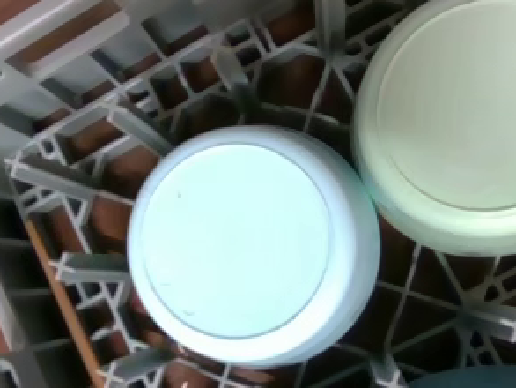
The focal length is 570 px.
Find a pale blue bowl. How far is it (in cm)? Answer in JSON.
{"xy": [249, 247], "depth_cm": 23.3}
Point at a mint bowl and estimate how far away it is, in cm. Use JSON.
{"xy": [492, 106], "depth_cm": 21.6}
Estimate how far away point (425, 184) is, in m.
0.223
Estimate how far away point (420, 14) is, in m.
0.225
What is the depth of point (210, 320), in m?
0.235
